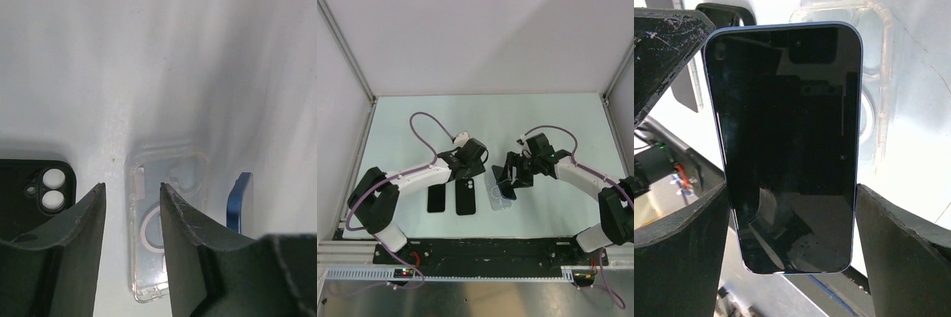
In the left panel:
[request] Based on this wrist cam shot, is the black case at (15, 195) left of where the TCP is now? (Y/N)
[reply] Y.
